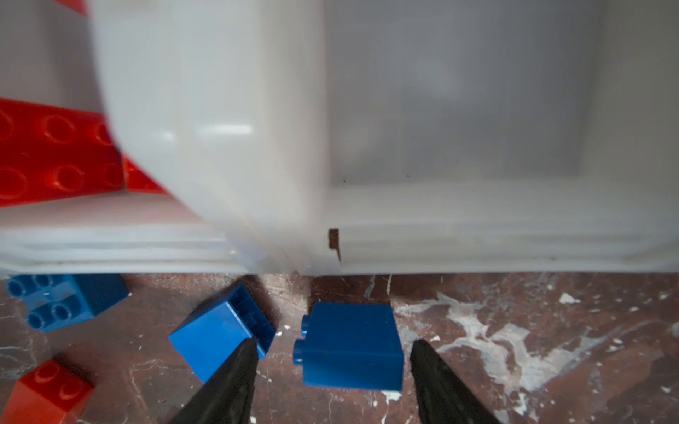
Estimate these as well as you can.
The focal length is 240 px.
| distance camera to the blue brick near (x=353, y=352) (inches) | 3.6 |
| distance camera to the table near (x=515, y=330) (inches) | 4.6 |
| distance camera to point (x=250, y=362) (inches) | 3.5 |
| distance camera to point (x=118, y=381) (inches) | 5.7 |
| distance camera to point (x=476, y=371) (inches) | 4.8 |
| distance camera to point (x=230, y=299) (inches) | 4.4 |
